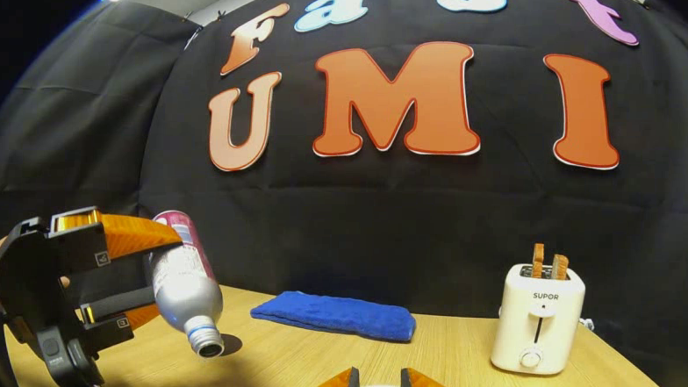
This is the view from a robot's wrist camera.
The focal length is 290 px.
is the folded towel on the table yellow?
no, the towel is blue.
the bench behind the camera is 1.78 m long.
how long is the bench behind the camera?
1.78 m
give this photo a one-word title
robotics
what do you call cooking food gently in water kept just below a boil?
simmering
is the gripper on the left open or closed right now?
it's closed around the thing it's holding.
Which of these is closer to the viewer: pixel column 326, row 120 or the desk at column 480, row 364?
desk at column 480, row 364
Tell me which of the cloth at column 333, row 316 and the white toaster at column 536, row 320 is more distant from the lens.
cloth
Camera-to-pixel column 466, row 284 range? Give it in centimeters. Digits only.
50.2
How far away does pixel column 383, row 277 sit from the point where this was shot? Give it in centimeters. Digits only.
57.8
